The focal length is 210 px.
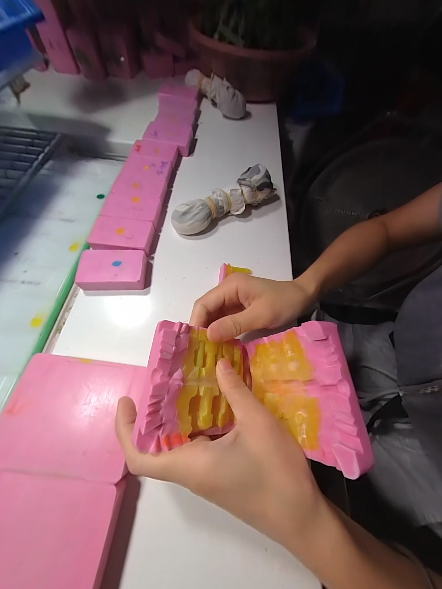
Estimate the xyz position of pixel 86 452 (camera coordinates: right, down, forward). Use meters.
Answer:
(-0.099, 0.117, 0.152)

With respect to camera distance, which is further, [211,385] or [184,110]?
[184,110]

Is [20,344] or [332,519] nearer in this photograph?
[332,519]

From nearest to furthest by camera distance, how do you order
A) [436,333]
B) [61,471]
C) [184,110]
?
[61,471], [436,333], [184,110]

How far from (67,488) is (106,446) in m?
0.032

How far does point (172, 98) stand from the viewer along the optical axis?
415 millimetres

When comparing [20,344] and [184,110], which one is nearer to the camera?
[20,344]

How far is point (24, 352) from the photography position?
197 millimetres

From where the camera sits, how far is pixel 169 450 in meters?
0.123

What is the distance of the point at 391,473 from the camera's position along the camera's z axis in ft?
0.861

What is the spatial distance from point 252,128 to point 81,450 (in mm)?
593

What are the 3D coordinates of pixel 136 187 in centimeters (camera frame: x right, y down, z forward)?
(-12.2, -15.5, 29.8)

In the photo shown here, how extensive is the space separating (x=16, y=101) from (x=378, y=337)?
0.776 meters

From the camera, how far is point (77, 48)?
442mm

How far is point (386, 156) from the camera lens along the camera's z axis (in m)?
0.741

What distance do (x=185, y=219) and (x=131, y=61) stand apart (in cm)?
52.9

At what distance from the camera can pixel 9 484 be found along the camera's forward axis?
14.1 cm

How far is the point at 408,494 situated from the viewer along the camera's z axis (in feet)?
0.815

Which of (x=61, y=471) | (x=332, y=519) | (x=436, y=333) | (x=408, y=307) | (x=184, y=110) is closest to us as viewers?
(x=332, y=519)

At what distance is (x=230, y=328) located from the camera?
169 mm

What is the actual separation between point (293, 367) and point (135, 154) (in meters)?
0.382

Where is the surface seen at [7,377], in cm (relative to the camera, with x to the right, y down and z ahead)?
(-19.1, 7.4, 18.5)

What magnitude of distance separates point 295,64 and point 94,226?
0.479m
